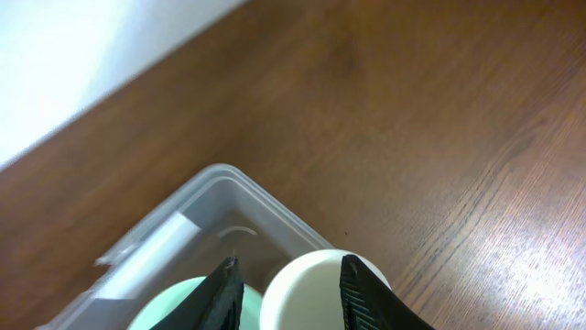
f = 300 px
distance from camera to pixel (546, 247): 32.1 cm
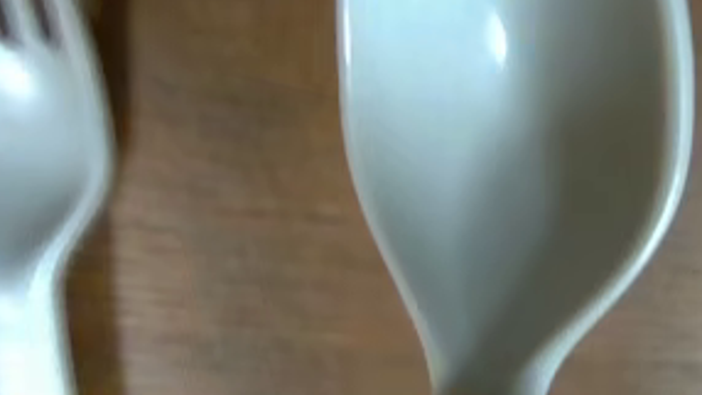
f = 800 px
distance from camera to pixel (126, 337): 14.6 cm
